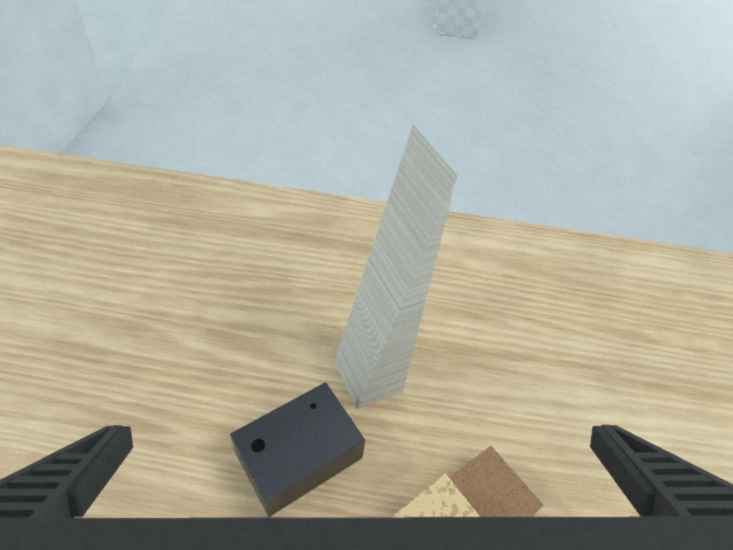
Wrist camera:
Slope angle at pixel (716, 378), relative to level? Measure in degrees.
0
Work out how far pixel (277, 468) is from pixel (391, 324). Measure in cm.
11.1
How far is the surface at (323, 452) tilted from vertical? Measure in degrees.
90
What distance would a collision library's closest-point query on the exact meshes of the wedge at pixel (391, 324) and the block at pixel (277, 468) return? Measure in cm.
1.6
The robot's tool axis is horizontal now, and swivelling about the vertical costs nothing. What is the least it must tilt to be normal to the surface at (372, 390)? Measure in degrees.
0
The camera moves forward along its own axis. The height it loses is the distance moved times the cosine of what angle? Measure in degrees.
42
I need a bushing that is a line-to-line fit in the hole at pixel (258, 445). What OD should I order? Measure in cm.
0.9
